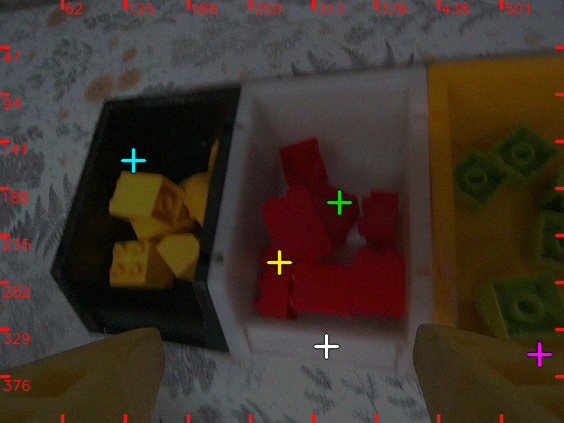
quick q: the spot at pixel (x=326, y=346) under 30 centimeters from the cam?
yes
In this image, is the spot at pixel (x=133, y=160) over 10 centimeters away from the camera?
yes
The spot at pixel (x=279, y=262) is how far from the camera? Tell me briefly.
Somewhere near 23.6 centimeters.
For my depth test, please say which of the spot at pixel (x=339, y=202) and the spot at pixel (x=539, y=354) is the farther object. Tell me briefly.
The spot at pixel (x=339, y=202) is further away.
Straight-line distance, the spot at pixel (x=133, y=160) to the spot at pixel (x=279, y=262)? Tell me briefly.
They're about 16.2 centimeters apart.
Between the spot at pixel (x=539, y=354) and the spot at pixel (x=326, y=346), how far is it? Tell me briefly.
Straight line: 14.5 centimeters.
